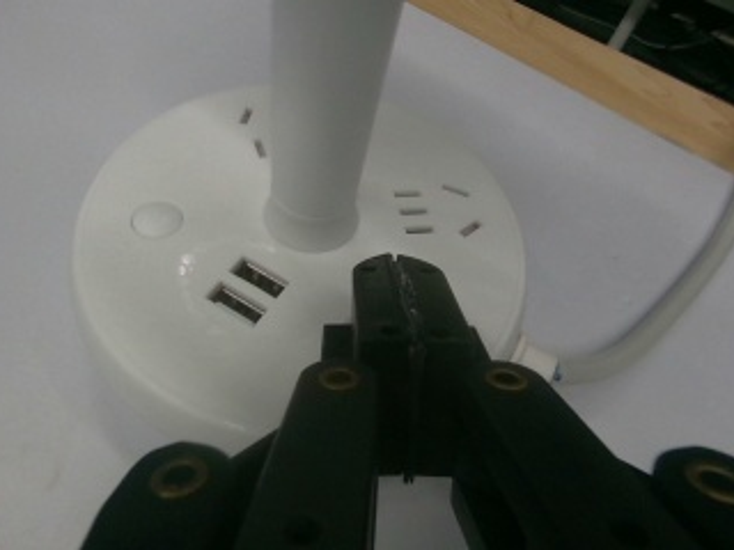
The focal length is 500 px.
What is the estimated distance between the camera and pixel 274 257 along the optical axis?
0.119m

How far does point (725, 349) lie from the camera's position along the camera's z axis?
0.166 meters

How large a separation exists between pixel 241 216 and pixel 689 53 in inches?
81.84

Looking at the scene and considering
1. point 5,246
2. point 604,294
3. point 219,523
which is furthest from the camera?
point 604,294

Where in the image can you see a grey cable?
(705, 264)

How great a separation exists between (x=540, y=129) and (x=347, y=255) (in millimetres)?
135

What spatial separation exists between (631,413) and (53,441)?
15.4 cm

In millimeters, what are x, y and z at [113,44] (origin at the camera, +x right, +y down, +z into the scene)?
(-106, -96, 202)

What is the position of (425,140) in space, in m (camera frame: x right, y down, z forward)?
(0.018, -0.041, 0.154)

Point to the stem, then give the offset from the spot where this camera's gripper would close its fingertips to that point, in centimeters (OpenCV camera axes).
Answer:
[329, 113], offset (-1.0, -3.6, -2.3)

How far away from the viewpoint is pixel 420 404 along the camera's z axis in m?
0.077

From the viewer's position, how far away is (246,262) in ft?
0.385

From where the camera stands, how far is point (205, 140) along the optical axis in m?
0.137

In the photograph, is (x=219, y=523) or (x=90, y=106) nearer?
(x=219, y=523)

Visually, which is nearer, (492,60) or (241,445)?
(241,445)

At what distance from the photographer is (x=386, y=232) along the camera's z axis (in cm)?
12.8

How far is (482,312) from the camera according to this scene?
0.395 ft

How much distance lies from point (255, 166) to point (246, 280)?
3.5cm

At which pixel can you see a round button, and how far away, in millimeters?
[159,216], 121 millimeters

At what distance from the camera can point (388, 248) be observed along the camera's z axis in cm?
12.6
